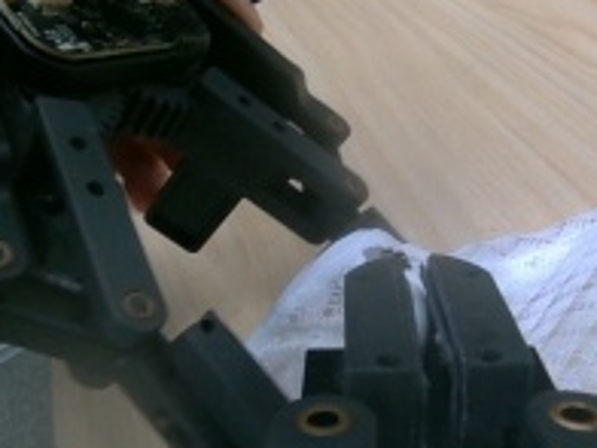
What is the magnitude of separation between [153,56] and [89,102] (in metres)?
0.017

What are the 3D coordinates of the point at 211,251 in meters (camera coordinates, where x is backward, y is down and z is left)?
(-0.258, 0.011, 0.033)

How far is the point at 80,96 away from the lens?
141 millimetres

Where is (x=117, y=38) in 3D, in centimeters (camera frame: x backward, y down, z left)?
(-14.4, -3.8, 3.7)

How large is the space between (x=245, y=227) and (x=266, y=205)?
3.60 inches

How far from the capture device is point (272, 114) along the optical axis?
0.163m

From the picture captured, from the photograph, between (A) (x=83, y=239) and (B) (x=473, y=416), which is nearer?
(B) (x=473, y=416)

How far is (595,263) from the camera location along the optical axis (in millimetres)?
165

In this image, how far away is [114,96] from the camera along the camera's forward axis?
5.82 inches

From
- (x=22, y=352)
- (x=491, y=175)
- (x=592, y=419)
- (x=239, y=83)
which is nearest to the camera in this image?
(x=592, y=419)

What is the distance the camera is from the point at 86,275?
0.362ft

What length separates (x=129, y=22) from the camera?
150 mm

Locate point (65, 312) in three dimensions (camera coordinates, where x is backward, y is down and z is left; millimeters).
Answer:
(-110, 14, 37)

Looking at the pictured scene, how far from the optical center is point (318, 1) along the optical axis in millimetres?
364

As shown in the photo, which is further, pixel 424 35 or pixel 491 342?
pixel 424 35

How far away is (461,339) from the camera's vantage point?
7.8 centimetres

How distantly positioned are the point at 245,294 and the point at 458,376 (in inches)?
6.49

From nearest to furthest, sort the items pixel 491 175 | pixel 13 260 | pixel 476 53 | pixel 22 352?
pixel 13 260 → pixel 491 175 → pixel 476 53 → pixel 22 352

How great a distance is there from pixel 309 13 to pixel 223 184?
0.217 metres

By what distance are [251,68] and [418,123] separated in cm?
10.6

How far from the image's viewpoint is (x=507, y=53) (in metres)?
0.272

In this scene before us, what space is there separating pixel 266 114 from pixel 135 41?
3.3cm

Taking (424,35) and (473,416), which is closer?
(473,416)
